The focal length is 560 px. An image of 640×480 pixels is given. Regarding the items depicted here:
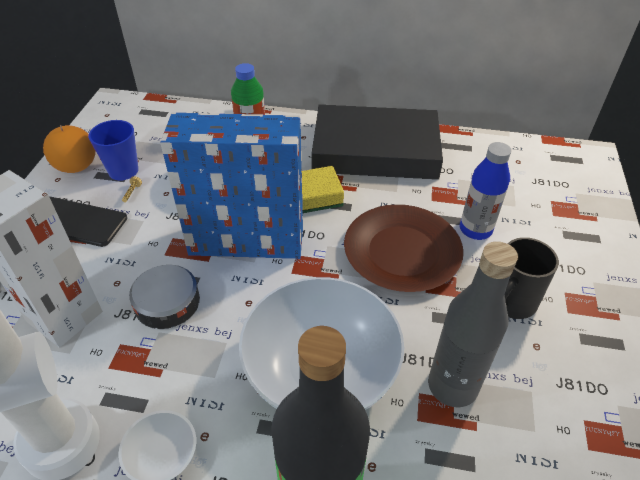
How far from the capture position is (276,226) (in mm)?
751

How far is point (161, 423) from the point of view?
61.9 cm

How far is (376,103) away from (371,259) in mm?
515

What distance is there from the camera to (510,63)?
1.078 metres

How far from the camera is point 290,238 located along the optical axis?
0.767 metres

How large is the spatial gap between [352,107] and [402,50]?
205 millimetres

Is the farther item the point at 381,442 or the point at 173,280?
the point at 173,280

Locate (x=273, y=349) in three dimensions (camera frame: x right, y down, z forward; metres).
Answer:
(-0.057, 0.133, 0.682)

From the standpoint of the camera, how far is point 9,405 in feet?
1.593

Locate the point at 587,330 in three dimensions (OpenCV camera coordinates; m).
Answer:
(0.342, 0.116, 0.717)

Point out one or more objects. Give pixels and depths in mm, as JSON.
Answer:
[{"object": "bowl", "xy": [321, 307], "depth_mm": 714}, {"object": "bottle", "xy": [473, 329], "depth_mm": 540}]

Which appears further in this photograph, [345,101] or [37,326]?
[345,101]

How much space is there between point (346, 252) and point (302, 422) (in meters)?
0.413

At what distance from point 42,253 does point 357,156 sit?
19.06 inches

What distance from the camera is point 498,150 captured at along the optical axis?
2.404 feet

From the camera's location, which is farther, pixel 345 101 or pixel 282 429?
pixel 345 101

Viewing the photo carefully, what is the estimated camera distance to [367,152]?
90.1 centimetres

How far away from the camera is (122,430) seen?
2.043 feet
